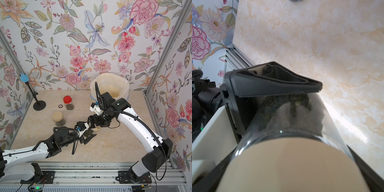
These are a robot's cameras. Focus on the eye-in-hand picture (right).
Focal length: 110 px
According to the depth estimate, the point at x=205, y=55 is 58.8 cm from the camera.
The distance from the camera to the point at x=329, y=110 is 32.0 cm.
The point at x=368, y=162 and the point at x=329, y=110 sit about 15.6 cm from each other.
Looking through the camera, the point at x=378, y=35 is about 22.4 cm away.
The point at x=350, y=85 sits 27.5 cm from the camera.
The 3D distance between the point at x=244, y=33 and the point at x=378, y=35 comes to 51.6 cm.
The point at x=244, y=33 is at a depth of 50.7 cm.
